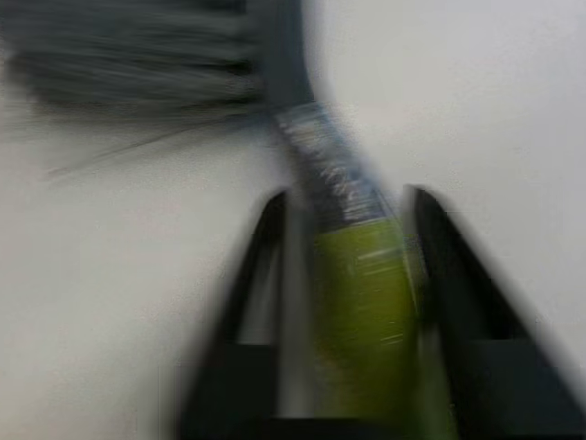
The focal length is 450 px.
the depth at the point at [511, 353]? Give it in centimetres. Round it.
7
how far is the point at [21, 102] from the brush seen at [328, 161] in real life
Give it in centimetres. Round it.
9
Distance, the point at [364, 220] to the point at [511, 353]? Give it in centimetres. Round it.
4
What's the z-distance of the point at [21, 136] from the camera? Give it in centimetres. Round it.
13
